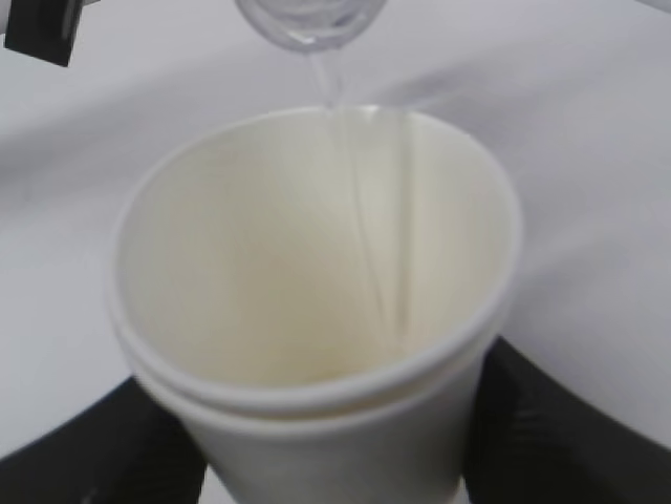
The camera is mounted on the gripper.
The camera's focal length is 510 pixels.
true distance the spot at (590, 268) to the spot at (655, 237)	0.033m
depth to the spot at (483, 169)	0.091m
the spot at (192, 169) camera distance	0.104m
